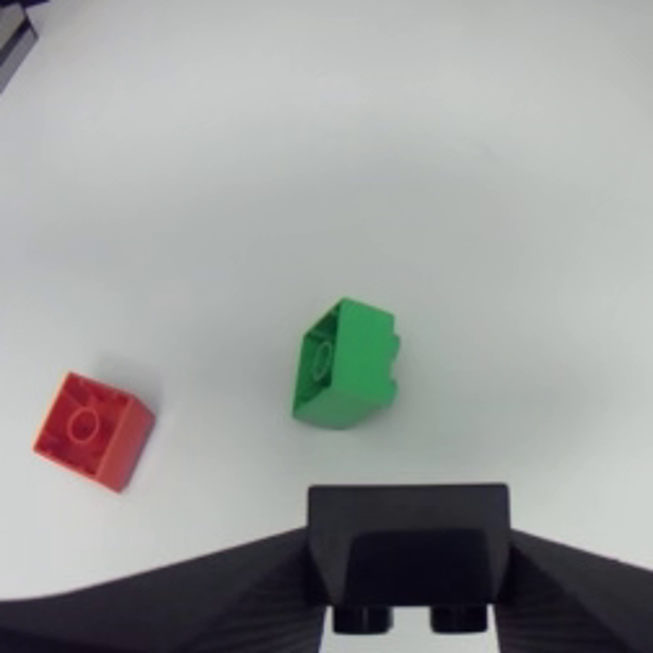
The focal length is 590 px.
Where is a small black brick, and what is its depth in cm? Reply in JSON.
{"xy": [408, 573], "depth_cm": 9.4}
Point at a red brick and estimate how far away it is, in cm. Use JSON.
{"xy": [91, 428], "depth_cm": 18.5}
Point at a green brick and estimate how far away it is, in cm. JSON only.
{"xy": [345, 366], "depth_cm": 17.4}
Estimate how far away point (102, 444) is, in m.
0.18
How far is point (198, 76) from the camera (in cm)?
28.5
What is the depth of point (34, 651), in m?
0.04
